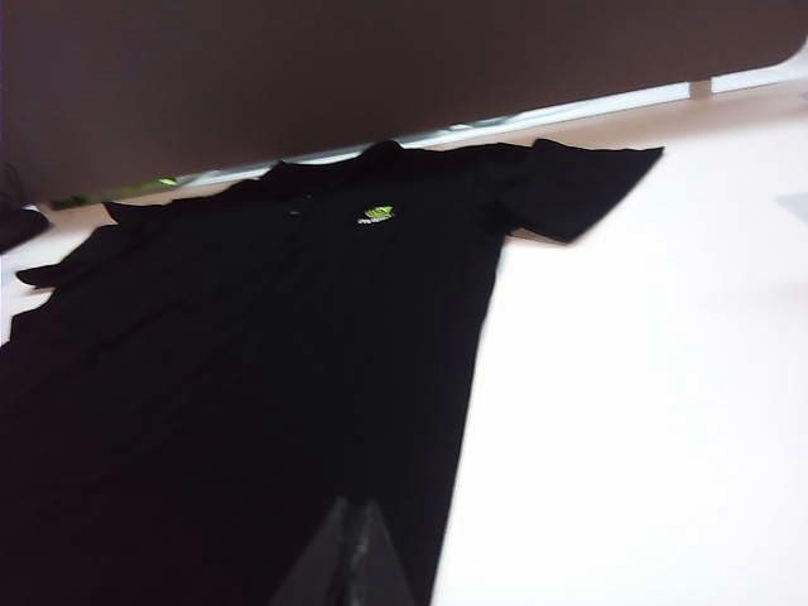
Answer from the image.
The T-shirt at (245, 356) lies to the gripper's left.
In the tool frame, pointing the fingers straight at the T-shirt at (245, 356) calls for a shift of 12.2 cm left and 18.0 cm down.
